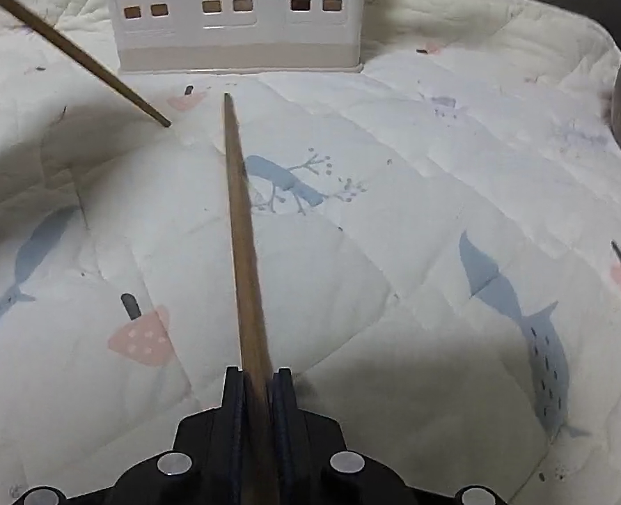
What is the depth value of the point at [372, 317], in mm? About 146 millimeters.
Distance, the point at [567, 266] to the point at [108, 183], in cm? About 22.1 centimeters.
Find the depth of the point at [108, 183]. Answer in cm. About 19.4 centimeters.
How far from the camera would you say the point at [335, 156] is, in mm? About 216 millimeters.
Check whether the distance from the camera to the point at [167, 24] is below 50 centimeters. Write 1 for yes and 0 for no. 1
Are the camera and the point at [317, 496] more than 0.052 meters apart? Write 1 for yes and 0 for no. 1
